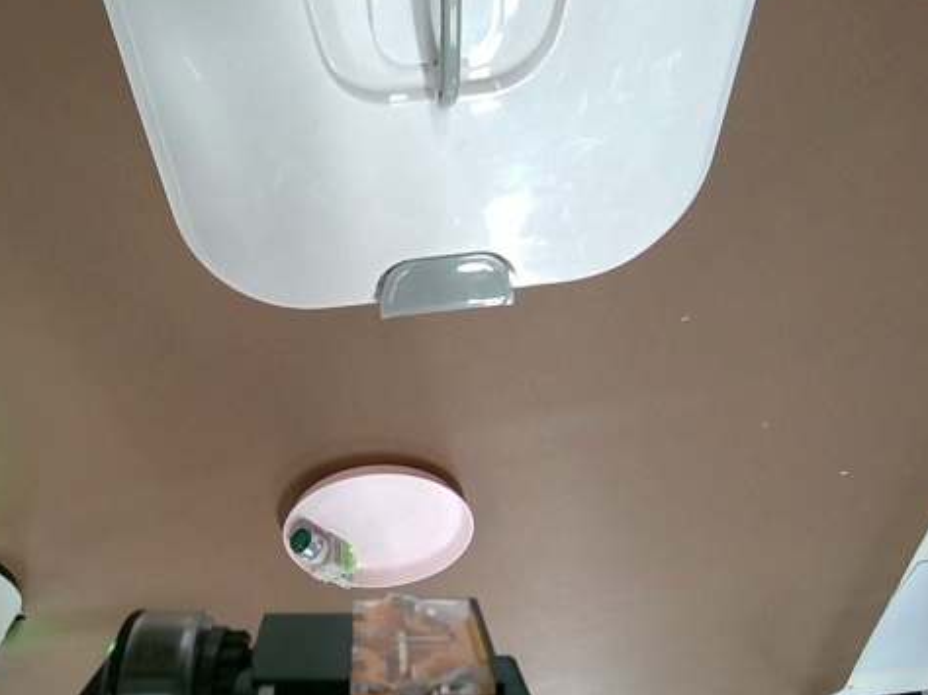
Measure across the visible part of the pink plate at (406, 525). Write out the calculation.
Real span: about 18.0 cm
Edge pixels: (284, 527), (472, 527)
Span in the image = 472 - 284 = 188 px
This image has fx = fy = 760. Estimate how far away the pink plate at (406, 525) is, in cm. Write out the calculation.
Depth = focal length * real span / span in the image = 760 * 18.0 / 188 = 72.8 cm
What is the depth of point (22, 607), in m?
0.829
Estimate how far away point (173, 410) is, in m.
0.624
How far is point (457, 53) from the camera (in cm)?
27.8
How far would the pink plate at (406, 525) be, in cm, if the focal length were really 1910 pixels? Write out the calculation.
Depth = focal length * real span / span in the image = 1910 * 18.0 / 188 = 182.9 cm
